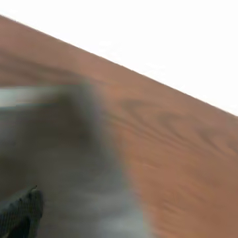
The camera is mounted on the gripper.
Compute the depth of the grey cloth at x=30, y=152 in camera coordinates. Measure in centimeters.
31.8 cm
The grey cloth at x=30, y=152: left or right of the hand?
left
